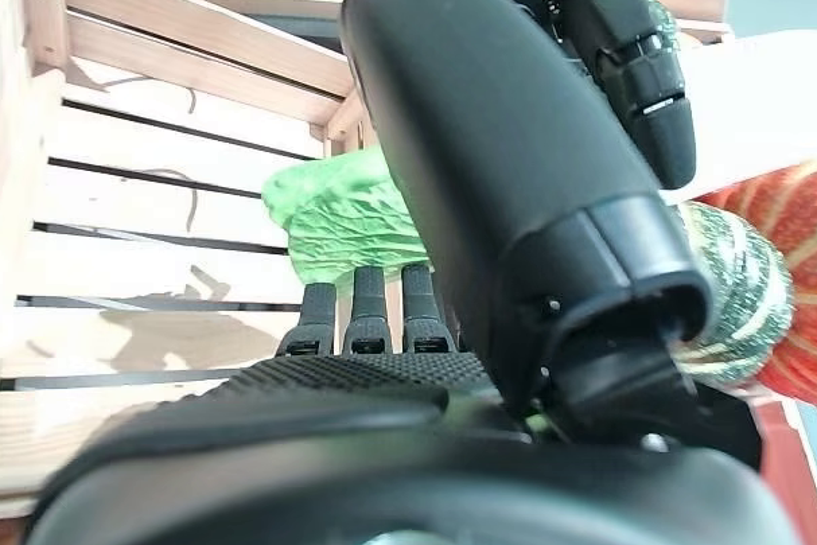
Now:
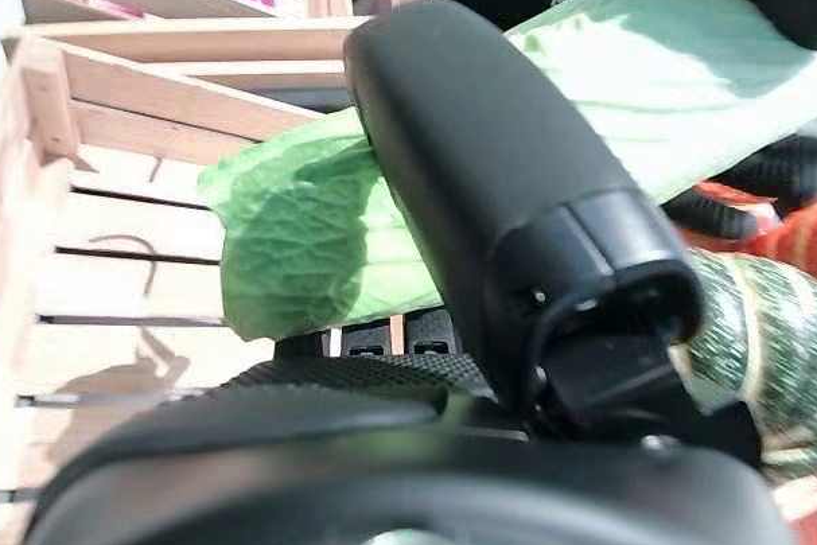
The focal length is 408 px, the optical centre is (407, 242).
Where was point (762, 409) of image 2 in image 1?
hidden
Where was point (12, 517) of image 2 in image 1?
[19, 404]
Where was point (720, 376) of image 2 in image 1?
hidden
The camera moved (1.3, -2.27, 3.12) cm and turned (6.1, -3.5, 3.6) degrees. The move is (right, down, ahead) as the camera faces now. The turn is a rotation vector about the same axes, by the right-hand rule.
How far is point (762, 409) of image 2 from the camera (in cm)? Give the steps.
In image 1: hidden, so can't triangulate
Depth by eye ≈ 24.1 cm
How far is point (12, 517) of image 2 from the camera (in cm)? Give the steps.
In image 1: (19, 404)
Lens distortion: too large to triangulate
Depth by eye ≈ 31.3 cm
